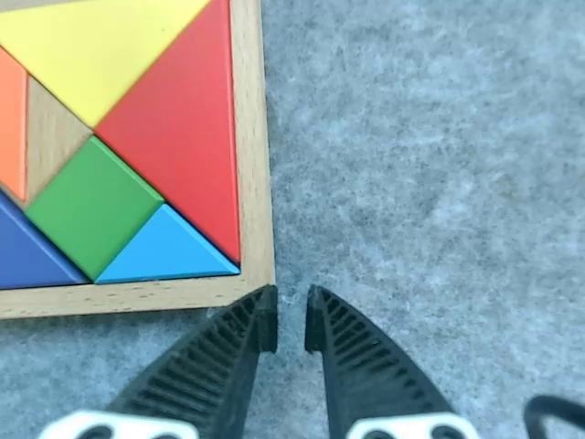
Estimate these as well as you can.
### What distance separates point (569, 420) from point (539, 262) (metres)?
They're about 0.049m apart.

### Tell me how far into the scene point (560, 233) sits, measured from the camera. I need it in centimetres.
Maybe 13.3cm.

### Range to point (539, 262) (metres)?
0.133m or so.

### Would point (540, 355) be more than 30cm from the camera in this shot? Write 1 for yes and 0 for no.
0

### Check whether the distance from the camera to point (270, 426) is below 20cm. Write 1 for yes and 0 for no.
1

